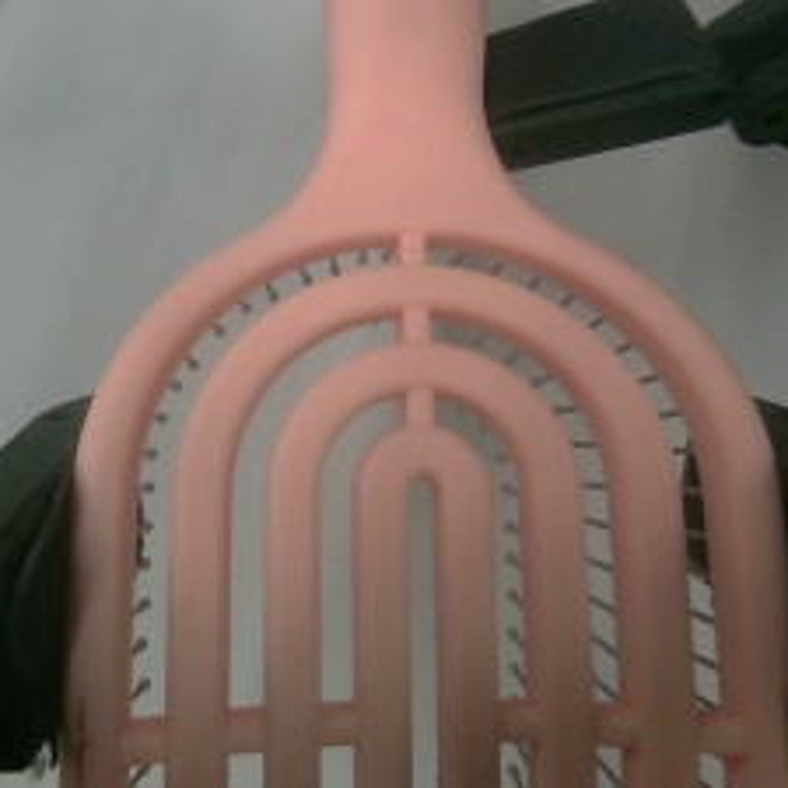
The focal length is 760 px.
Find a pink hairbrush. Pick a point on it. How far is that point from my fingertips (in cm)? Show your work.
Where the fingertips would meet: at (402, 439), depth ≈ 11.4 cm
Pink hairbrush: at (481, 327), depth ≈ 7.7 cm
Ahead = object depth - fingertip depth = 7.7 - 11.4 = -3.7 cm
Right of the fingertips ≈ 0.5 cm
Down from the fingertips ≈ -1.4 cm
Total distance = √(ahead² + right² + down²) = √((-3.7)² + 0.5² + (-1.4)²) = 4.0 cm
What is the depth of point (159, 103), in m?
0.212
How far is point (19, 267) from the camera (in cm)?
20.3
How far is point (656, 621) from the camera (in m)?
0.068
